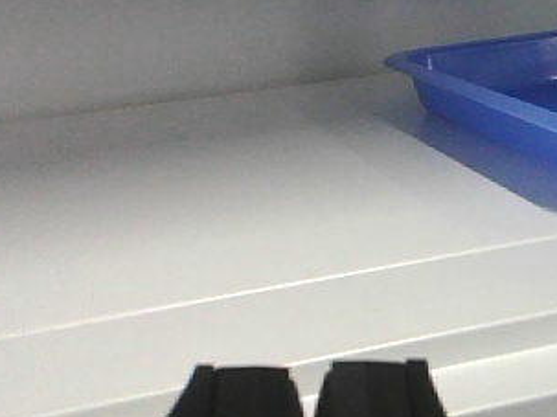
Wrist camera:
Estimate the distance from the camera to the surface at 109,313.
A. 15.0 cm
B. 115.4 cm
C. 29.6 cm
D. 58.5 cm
C
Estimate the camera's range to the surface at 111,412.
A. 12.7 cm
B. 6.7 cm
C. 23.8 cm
C
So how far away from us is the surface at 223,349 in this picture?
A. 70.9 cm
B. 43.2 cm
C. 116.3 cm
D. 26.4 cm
D
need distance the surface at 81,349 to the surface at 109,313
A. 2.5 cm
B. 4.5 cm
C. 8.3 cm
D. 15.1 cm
A
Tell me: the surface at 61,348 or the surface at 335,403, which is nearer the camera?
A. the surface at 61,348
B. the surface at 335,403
B
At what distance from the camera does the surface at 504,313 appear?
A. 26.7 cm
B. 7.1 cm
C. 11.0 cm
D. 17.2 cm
A
